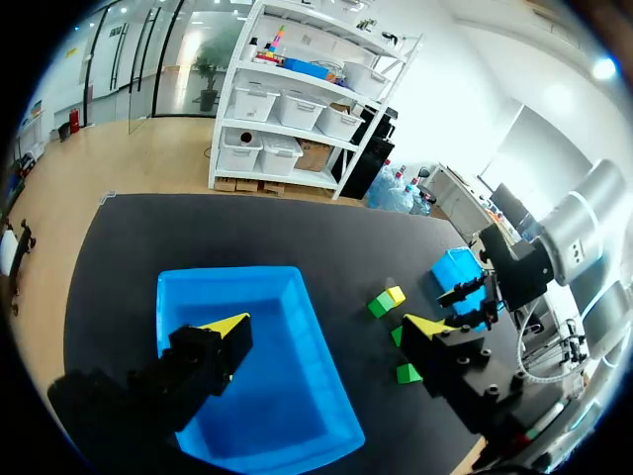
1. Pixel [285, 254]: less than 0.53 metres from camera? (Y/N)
Y.
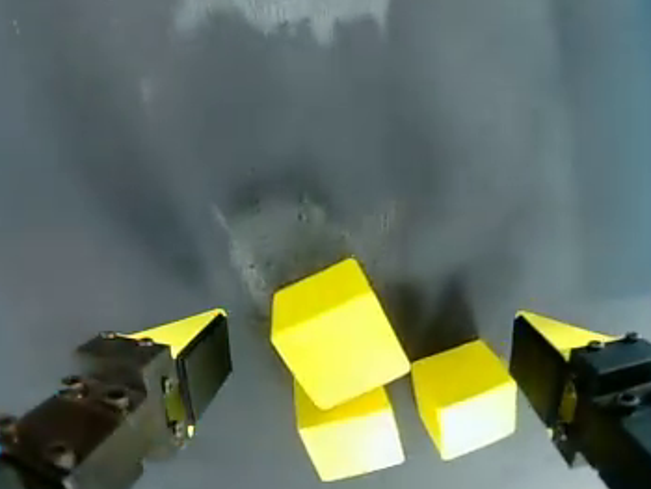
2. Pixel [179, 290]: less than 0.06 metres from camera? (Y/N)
N.
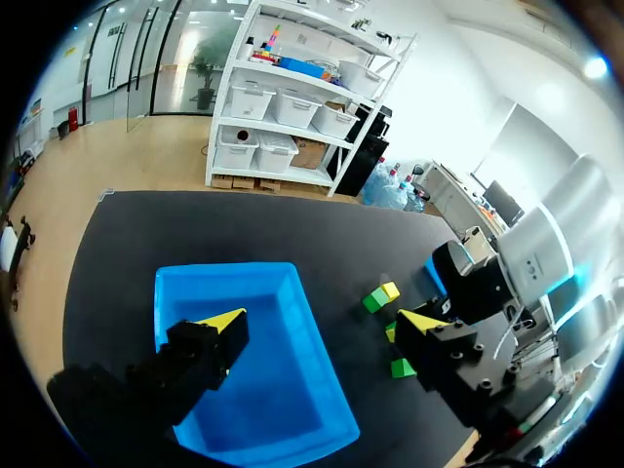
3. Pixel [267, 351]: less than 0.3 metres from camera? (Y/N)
Y.
